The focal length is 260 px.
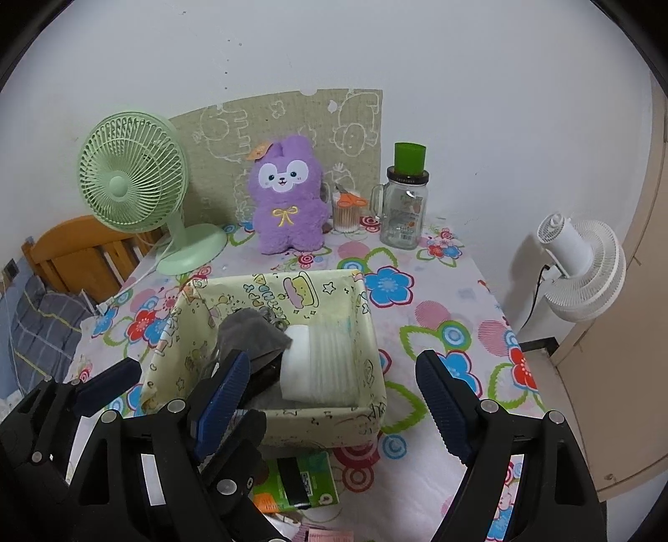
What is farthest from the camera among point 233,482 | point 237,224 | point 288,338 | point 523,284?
point 523,284

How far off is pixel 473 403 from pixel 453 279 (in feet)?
1.161

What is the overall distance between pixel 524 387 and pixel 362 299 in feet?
0.796

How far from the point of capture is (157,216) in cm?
33.8

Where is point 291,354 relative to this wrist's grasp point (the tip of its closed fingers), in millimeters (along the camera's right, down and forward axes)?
(-41, 32, 118)

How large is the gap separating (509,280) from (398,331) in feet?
2.029

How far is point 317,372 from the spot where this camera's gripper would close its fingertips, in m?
0.117

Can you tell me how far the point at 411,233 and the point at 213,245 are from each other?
0.378m

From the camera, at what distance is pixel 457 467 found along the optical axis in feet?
0.606

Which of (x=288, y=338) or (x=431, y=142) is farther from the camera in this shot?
(x=431, y=142)

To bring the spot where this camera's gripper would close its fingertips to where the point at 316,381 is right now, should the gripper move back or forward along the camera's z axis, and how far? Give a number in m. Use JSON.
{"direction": "forward", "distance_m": 0.100}

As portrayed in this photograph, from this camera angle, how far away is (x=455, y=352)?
28.9cm

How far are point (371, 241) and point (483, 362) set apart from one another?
29.8 centimetres

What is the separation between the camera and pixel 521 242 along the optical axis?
59.2 centimetres

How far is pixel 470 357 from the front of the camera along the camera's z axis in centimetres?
28.1

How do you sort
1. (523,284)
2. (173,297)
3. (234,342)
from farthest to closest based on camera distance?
(523,284), (173,297), (234,342)

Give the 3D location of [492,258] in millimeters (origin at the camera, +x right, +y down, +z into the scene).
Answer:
(460, -79, 633)

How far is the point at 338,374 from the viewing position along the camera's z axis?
240 millimetres

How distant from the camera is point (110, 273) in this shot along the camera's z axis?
0.640 meters

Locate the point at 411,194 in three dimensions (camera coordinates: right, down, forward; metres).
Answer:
(0.128, -0.148, 0.385)

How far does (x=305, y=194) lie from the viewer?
1.387 feet

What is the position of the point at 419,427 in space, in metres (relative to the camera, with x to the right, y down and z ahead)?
(0.090, 0.146, 0.224)

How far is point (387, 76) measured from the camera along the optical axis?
1.175ft

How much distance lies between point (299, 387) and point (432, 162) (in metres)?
0.500

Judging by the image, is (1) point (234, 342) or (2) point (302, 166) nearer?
(1) point (234, 342)

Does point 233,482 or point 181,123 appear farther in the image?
point 181,123

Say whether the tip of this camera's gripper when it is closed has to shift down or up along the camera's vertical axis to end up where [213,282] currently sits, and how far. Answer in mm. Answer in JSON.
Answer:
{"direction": "up", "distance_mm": 40}
